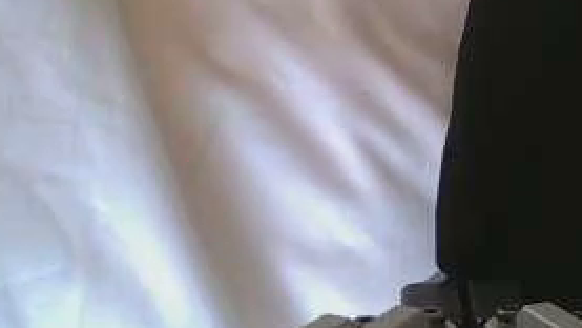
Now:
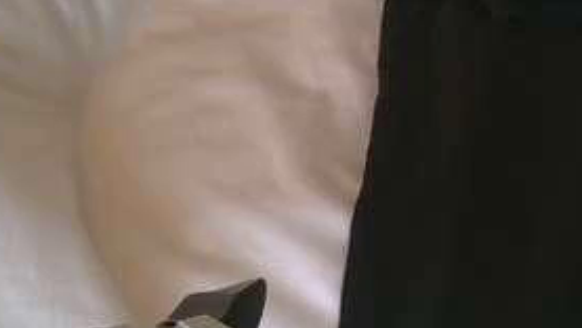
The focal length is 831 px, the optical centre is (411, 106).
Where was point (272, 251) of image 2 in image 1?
[298, 86]
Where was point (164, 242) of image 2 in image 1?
[193, 46]
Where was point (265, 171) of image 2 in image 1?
out of view
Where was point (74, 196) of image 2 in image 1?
out of view
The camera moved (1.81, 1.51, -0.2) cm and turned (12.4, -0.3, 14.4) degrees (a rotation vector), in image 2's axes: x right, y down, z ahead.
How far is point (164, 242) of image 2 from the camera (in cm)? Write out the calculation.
In image 1: (193, 46)
Lens distortion: small
With the camera's turn undone = (193, 46) rotated by (-12.4, 0.3, -14.4) degrees = (209, 282)
Parallax in x = 209 - 164 = 45 px
Pixels from centre = 209 - 411 = -202 px
Depth = (focal length × move right - pixels from centre × move ahead) / parallax = (831 × 1.81 - (-202) × (-0.2)) / 45 = (1504.11 - 40.4) / 45 = 1463.71 / 45 = 32.5 cm
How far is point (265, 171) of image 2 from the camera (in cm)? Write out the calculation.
In image 1: out of view, so can't triangulate
Depth by eye ≈ 35.7 cm
